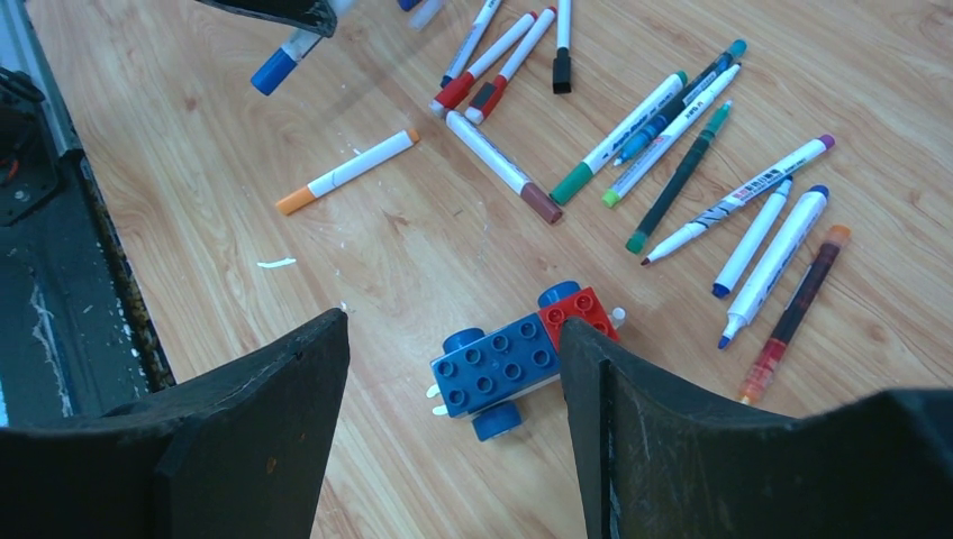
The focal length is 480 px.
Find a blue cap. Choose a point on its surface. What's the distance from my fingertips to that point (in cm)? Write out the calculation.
Where the fingertips would meet: pixel (452, 325), depth ~ 14.9 cm
Blue cap: pixel (279, 66), depth ~ 31.3 cm
Forward = object depth - fingertip depth = 31.3 - 14.9 = 16.4 cm
Right of the fingertips ~ -12.0 cm
Down from the fingertips ~ -14.9 cm
Straight-line distance = sqrt(forward**2 + right**2 + down**2) = sqrt(16.4**2 + (-12.0)**2 + (-14.9)**2) = 25.2 cm
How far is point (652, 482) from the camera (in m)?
0.071
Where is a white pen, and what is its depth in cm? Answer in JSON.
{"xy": [736, 264], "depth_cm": 27.4}
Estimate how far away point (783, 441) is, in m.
0.044
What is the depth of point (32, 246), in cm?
43.9
